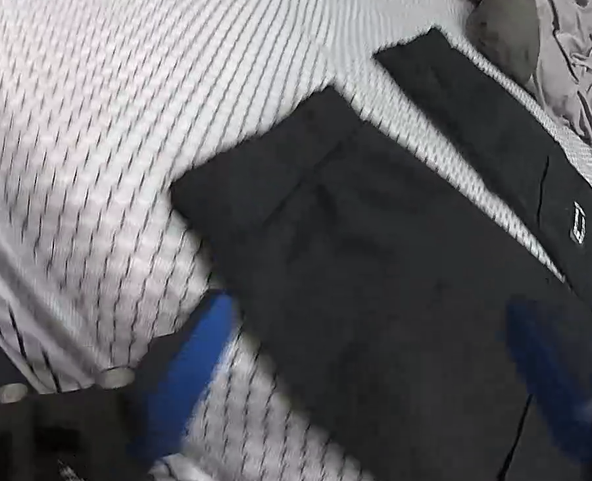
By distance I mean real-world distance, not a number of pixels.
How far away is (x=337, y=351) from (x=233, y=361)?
0.046 m

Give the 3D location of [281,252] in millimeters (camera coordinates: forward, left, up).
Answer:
(181, 6, -5)

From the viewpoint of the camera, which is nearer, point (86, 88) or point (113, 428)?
point (113, 428)

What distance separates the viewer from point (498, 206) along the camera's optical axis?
28.7cm

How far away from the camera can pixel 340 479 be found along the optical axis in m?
0.147

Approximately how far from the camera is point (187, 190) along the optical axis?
171mm

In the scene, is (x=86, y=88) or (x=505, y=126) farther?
(x=505, y=126)

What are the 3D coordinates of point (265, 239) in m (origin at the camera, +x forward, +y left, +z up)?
(0.180, 0.014, 0.000)

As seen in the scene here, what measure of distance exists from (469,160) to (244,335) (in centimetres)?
23.2

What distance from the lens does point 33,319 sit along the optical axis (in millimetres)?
125

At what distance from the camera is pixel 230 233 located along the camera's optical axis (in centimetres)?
17.2

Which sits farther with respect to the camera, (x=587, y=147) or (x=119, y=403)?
(x=587, y=147)

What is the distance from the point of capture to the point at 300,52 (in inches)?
10.52

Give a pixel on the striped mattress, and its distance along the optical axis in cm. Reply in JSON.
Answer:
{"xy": [70, 55], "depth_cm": 16.9}

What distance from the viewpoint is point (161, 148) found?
177mm

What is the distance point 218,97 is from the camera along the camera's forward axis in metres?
0.210

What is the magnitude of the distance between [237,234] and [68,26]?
149 mm

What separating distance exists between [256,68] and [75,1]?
125mm
